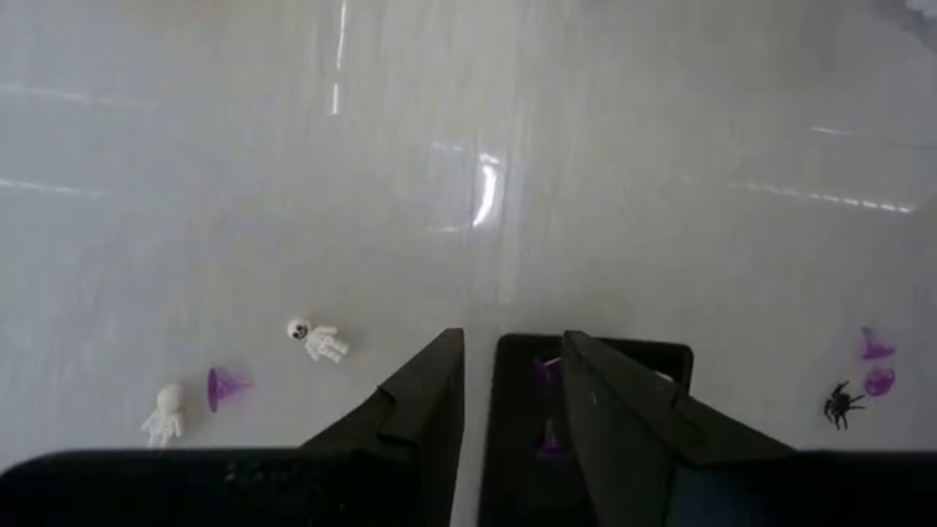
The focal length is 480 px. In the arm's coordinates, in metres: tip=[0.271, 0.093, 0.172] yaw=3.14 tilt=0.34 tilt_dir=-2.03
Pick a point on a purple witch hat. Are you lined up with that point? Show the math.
Purple witch hat: at (226, 385)
Spot straight below the gripper: (444, 287)
Error right in the picture ≈ -0.125 m
Error up in the picture ≈ -0.053 m
Picture right, in the arm's axes = (cos(yaw), sin(yaw)) = (cos(3.14), sin(3.14)) = (-1.000, 0.002)
Picture up, in the arm's axes = (-sin(yaw), cos(yaw)) = (-0.002, -1.000)
Move = error right × picture right + error up × picture up = -0.125 × (-1.000, 0.002) + (-0.053) × (-0.002, -1.000) = (0.125, 0.053) m
Target = tip + move = (0.271, 0.093) + (0.125, 0.053) = (0.396, 0.146) m
Distance to move = √(0.125² + 0.053²) = 0.136 m
Lined up (within 0.02 m)? 0.136 ≥ 0.02, so no
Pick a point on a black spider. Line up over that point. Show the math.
Black spider: at (838, 404)
Spot straight below the gripper: (444, 287)
Error right in the picture ≈ 0.292 m
Error up in the picture ≈ -0.093 m
Picture right, in the arm's axes = (cos(yaw), sin(yaw)) = (cos(3.14), sin(3.14)) = (-1.000, 0.002)
Picture up, in the arm's axes = (-sin(yaw), cos(yaw)) = (-0.002, -1.000)
Move = error right × picture right + error up × picture up = 0.292 × (-1.000, 0.002) + (-0.093) × (-0.002, -1.000) = (-0.292, 0.094) m
Target = tip + move = (0.271, 0.093) + (-0.292, 0.094) = (-0.021, 0.187) m
Distance to move = √((-0.292)² + 0.094²) = 0.307 m
Already lined up (within 0.02 m)? 0.307 ≥ 0.02, so no
